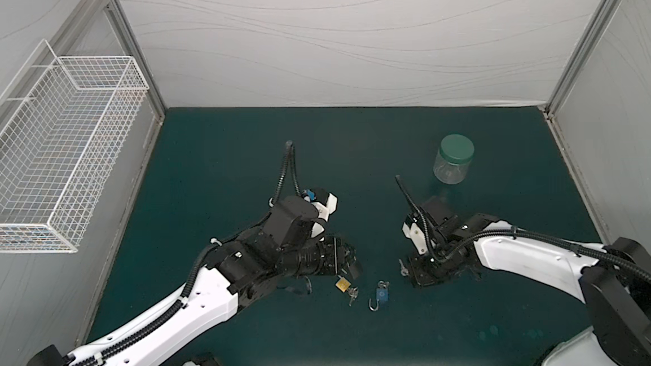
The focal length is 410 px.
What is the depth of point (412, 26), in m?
1.02
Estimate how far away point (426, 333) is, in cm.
83.9
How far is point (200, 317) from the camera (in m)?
0.49
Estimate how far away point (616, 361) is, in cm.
48.5
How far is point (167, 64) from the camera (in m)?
1.14
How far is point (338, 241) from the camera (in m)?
0.68
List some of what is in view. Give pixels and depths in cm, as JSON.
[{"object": "clear jar green lid", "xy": [456, 150], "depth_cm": 101.1}, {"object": "white wire basket", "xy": [35, 171], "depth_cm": 69.9}, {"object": "brass padlock with keys", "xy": [342, 283], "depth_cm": 89.0}]
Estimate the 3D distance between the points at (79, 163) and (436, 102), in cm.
99.0
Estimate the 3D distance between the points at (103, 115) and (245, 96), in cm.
56.6
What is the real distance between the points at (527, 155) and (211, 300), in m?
0.94
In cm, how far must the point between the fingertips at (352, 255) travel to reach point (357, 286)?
15.8
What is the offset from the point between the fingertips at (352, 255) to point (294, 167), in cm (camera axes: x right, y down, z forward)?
-10.0, -16.7, -6.7
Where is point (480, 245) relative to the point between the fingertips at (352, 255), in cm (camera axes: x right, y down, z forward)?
19.1, -5.2, -14.1
